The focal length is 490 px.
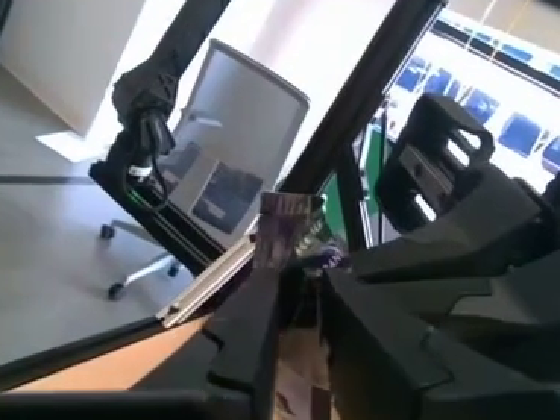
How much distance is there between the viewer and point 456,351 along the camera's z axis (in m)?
0.07

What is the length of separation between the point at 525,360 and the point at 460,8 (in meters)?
2.97

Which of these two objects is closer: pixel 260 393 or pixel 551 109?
pixel 260 393

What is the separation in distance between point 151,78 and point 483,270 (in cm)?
58.1

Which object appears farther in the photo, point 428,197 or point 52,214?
point 52,214

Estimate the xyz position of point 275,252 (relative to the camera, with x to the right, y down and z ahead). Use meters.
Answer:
(-0.001, 0.010, 0.114)

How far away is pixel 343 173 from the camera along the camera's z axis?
52.4 cm

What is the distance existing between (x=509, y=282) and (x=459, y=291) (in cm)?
1.7

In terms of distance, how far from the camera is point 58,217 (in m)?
2.10

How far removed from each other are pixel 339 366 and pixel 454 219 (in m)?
0.09

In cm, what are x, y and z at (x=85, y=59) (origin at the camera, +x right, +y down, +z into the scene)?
(-114.6, -88.5, 282.3)

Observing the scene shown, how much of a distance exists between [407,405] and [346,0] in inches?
111.87

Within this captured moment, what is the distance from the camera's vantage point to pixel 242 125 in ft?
5.84

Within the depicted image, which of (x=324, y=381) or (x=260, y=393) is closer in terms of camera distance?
(x=260, y=393)

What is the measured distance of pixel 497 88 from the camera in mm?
2730

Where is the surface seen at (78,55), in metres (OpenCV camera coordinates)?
(-1.199, -0.918, 2.840)

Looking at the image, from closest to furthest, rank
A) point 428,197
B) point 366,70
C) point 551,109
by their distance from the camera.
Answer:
point 428,197
point 366,70
point 551,109

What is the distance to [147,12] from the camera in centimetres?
266.0

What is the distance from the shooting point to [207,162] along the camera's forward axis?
187.3cm

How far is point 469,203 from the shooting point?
0.533 feet

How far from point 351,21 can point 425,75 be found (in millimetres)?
554

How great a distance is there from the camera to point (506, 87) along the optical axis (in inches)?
106.76

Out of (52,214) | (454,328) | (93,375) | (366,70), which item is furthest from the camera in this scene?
(52,214)
